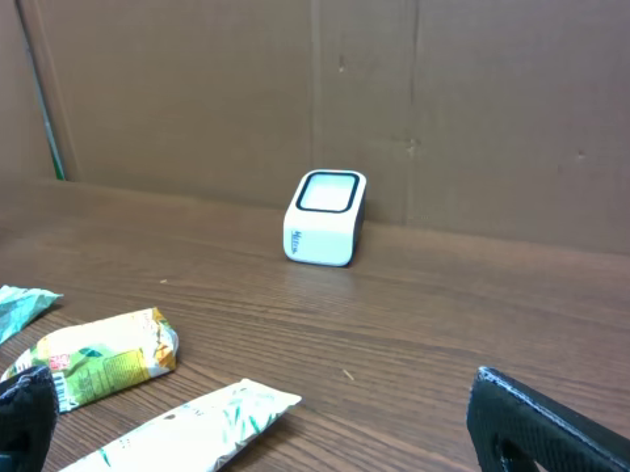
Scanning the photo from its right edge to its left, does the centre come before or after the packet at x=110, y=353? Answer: before
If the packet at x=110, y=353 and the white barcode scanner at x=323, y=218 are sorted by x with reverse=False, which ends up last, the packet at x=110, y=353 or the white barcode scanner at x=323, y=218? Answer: the white barcode scanner
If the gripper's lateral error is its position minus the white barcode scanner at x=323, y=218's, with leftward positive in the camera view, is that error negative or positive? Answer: positive
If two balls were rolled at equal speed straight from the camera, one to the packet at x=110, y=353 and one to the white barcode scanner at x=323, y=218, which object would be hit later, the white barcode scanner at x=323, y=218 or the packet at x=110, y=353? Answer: the white barcode scanner
